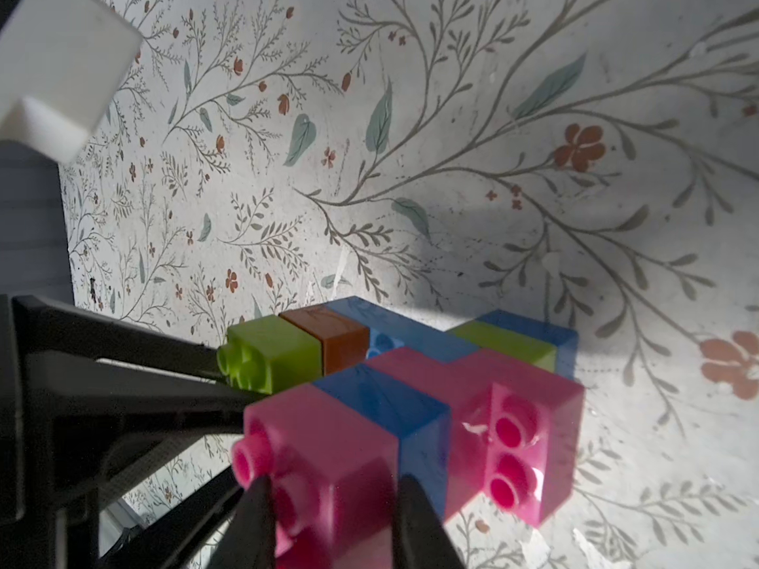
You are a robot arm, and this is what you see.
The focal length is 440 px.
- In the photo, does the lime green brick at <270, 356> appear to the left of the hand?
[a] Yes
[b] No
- [a] Yes
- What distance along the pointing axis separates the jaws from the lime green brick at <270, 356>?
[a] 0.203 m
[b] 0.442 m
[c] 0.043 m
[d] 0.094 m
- [c] 0.043 m
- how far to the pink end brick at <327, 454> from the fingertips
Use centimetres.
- 1.5 cm
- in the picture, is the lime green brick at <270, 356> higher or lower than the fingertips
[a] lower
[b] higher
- [b] higher
